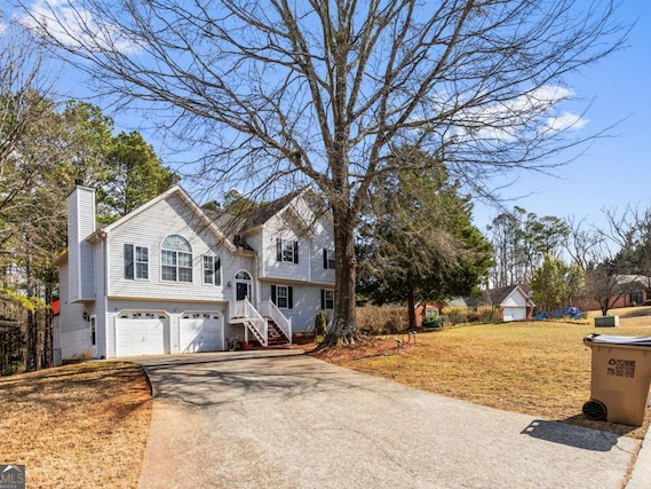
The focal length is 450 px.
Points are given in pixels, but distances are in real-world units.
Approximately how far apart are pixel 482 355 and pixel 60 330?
19337 millimetres

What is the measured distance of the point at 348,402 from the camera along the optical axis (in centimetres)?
775

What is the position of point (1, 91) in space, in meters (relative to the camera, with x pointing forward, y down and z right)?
(14.64, -5.04, -10.66)

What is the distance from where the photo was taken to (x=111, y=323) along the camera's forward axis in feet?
56.8

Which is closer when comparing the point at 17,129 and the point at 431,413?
the point at 431,413

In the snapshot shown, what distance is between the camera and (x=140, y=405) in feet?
25.5

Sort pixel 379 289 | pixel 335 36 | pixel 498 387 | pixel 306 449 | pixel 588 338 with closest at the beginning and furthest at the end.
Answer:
pixel 306 449 < pixel 588 338 < pixel 498 387 < pixel 335 36 < pixel 379 289

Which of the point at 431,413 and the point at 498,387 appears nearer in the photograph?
the point at 431,413

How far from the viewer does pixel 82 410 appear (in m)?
7.54

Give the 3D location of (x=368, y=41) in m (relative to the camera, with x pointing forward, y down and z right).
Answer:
(12.33, -5.54, 1.19)

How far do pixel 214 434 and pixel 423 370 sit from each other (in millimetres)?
5776

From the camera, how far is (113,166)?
27.8 meters

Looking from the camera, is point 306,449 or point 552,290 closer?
point 306,449

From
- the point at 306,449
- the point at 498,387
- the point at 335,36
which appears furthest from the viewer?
the point at 335,36

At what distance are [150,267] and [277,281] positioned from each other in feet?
21.8

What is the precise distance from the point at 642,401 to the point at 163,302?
56.2ft

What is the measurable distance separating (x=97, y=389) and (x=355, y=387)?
5272 millimetres

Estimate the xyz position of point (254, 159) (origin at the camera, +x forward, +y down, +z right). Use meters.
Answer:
(11.69, -2.20, -1.85)

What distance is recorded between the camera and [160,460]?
17.1ft

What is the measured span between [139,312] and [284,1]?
42.4 feet

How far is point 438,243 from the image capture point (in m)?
12.8

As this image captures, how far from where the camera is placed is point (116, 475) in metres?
4.83

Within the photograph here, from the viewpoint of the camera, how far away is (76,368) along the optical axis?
13.2 metres
